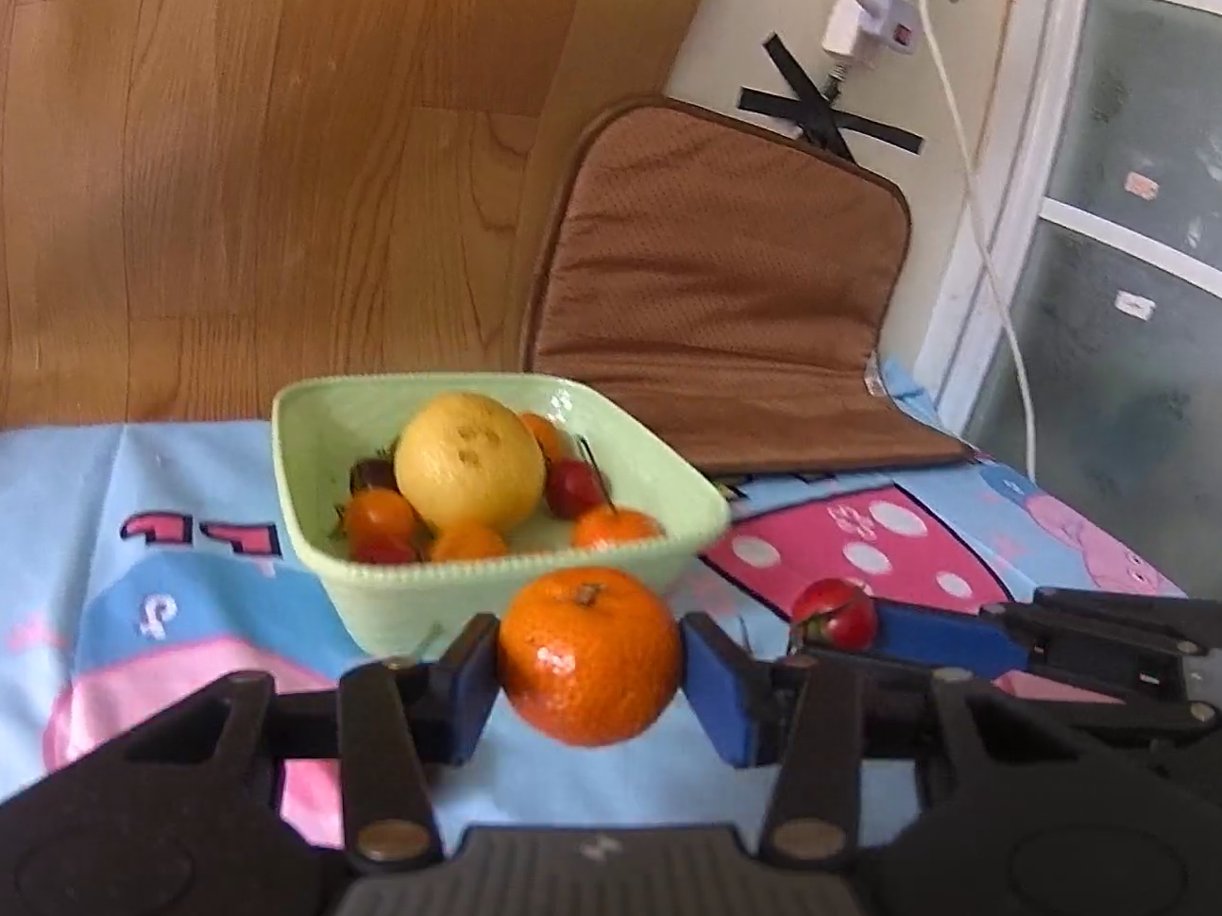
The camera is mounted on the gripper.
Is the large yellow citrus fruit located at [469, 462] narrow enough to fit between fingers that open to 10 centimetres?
Yep.
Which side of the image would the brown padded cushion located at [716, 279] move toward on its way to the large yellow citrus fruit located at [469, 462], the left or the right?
Left.
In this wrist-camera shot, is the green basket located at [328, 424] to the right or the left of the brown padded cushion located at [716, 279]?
Left.
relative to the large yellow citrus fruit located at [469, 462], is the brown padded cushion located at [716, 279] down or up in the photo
Up.
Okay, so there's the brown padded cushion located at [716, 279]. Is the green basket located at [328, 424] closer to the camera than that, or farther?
Closer.
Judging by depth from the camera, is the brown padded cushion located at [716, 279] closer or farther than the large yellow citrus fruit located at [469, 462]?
Farther.
